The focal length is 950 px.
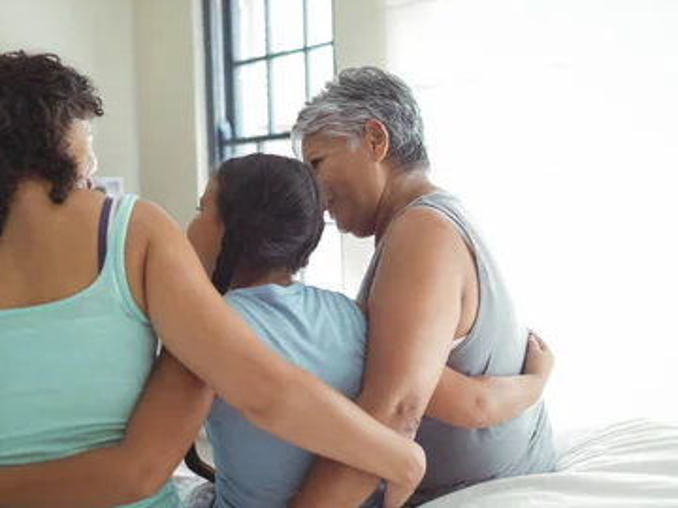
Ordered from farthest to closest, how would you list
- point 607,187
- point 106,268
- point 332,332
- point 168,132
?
point 168,132
point 607,187
point 332,332
point 106,268

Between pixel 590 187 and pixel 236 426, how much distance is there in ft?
5.29

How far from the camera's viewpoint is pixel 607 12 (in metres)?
2.51

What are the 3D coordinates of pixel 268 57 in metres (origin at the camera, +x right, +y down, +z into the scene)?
(-0.33, -0.93, 4.48)

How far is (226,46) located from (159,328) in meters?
3.79

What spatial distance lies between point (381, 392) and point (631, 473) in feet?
1.39

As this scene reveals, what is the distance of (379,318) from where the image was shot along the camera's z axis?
1.35 metres

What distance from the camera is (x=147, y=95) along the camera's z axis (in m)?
5.19

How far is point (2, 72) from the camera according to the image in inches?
48.1

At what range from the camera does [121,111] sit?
524 centimetres

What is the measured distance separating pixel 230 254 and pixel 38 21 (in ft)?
13.4

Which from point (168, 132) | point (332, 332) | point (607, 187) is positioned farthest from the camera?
point (168, 132)

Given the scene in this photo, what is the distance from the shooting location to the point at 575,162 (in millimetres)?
2642

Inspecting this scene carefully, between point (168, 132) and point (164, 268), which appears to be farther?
point (168, 132)

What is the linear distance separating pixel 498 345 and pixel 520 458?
0.19 meters

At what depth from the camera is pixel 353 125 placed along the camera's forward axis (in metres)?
1.73

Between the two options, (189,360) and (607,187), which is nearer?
(189,360)

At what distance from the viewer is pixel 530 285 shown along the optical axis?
9.20 ft

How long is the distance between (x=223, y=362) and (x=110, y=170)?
4.33m

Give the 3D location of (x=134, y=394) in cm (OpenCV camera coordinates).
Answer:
(-25, 17, 117)

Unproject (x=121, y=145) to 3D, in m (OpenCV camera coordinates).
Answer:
(-1.19, -0.60, 5.26)

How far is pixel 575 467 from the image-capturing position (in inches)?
60.2
